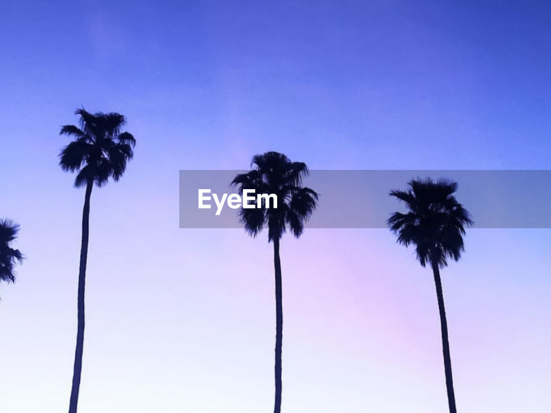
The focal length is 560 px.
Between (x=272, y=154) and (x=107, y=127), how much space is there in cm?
1022

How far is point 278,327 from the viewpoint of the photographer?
30579mm

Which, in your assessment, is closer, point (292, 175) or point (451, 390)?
point (451, 390)

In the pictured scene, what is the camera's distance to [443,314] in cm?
3087

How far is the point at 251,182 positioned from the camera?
112 feet

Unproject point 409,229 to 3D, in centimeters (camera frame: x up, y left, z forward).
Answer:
(-131, -780, 3249)

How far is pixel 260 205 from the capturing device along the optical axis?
33.1 meters

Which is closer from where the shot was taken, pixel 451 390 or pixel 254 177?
pixel 451 390

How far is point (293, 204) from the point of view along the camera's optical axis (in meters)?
33.3

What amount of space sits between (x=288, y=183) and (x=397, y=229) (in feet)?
23.0

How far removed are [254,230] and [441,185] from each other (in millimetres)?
11302

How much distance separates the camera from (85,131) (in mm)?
34295

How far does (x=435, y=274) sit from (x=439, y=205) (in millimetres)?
4070

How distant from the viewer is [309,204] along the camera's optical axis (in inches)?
1308

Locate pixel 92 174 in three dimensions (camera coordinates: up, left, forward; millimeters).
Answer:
(1897, 10706, 33005)

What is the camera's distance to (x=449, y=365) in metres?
29.4

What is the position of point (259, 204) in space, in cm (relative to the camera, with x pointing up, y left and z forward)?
(13, 95, 3315)

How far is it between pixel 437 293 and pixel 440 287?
1.39ft

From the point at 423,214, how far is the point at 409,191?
169 cm

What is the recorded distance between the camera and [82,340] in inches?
1119

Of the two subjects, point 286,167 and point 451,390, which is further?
point 286,167
